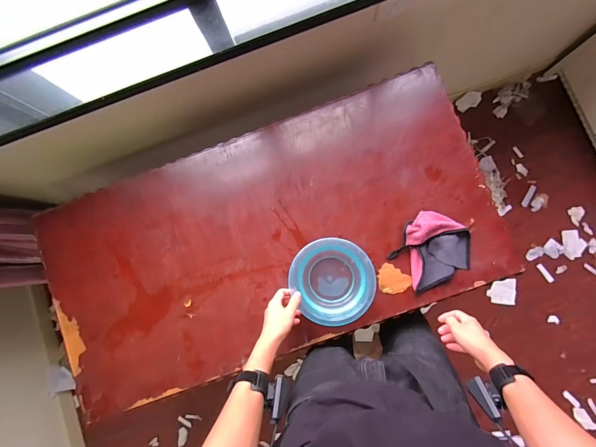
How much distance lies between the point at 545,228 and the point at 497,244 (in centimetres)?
98.6

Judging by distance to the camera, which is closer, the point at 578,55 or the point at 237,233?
the point at 237,233

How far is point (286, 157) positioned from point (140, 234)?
44.4 centimetres

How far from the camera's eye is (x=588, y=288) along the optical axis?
1403 mm

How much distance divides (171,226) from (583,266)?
1805 mm

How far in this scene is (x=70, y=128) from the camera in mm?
915

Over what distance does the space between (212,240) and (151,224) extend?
17.2cm

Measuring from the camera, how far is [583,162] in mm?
1426

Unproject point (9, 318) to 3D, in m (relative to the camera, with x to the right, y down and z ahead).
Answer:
(-1.324, 0.434, 1.380)

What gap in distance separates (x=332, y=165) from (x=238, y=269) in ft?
1.207

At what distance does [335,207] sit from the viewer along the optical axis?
787 mm

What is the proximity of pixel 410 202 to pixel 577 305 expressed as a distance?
1.254 metres

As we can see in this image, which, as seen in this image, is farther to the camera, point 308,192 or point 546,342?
point 546,342

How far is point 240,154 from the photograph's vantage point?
0.809 metres

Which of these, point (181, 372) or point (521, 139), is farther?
point (521, 139)

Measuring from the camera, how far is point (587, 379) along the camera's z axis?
1.374 metres

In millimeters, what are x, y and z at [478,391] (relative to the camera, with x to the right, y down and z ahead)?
(309, 288, 515)

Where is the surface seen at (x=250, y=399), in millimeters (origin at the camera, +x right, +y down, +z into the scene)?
(-77, 285, 489)

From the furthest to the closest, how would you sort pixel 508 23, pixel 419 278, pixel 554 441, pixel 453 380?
pixel 508 23
pixel 419 278
pixel 453 380
pixel 554 441

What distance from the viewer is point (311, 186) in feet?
2.604

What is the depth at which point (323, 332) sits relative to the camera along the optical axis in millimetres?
768

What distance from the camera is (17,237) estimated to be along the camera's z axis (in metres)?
1.012

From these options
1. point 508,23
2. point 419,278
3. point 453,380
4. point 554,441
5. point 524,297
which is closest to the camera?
point 554,441
